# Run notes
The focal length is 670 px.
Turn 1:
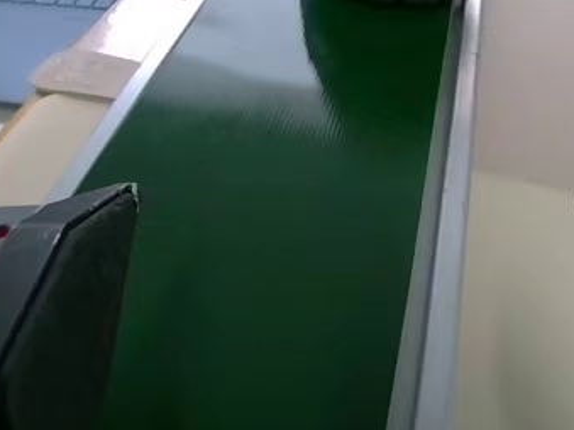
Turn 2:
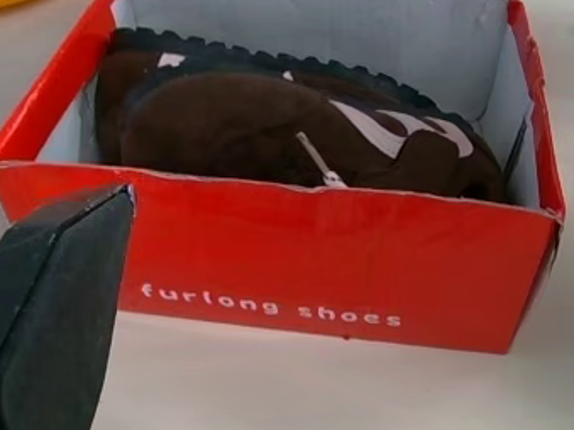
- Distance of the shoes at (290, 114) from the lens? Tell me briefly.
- 23.2cm.
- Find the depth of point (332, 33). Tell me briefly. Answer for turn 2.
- 31.0cm from the camera.
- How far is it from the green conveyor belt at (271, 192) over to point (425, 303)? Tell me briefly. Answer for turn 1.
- Close to 4.3cm.
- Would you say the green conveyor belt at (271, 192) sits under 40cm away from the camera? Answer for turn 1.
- yep
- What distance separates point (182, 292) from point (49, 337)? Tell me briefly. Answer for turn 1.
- About 6.2cm apart.
